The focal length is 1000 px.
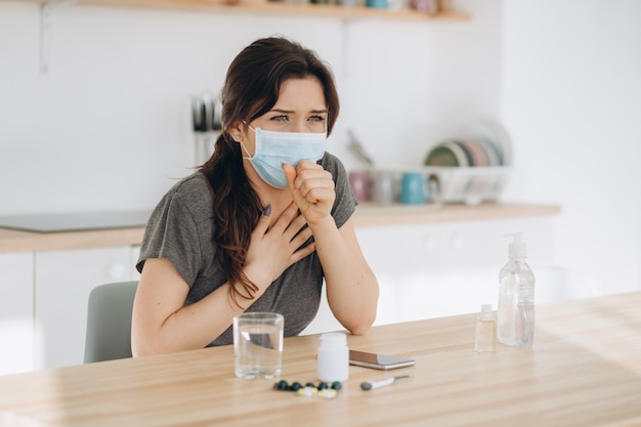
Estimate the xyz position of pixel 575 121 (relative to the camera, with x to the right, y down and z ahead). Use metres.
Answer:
(1.10, -0.40, 4.32)

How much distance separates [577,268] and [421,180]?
3.16ft

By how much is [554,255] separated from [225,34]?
67.0 inches

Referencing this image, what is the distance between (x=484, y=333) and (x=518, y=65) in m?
2.55

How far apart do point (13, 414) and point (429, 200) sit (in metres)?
2.77

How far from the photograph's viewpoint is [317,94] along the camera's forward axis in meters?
1.99

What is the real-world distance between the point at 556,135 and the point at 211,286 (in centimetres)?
266

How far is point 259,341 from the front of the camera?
4.93ft

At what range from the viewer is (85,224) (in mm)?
3012

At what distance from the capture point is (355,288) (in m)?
2.02

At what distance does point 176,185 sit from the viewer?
1.98 meters

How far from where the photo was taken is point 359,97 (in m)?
4.16

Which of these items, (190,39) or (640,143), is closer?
(190,39)

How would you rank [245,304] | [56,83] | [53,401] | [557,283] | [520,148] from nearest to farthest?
[53,401], [245,304], [557,283], [56,83], [520,148]

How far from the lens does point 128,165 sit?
3582mm

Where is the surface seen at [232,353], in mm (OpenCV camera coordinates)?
(-147, 235, 1676)

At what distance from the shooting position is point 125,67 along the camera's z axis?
140 inches

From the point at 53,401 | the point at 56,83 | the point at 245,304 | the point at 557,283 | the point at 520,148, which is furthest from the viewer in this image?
the point at 520,148

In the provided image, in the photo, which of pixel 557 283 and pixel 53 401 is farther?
pixel 557 283

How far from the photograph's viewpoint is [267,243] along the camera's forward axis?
76.7 inches

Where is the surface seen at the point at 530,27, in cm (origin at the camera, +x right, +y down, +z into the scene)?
(87, -77, 414)

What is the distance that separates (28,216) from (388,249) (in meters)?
1.23
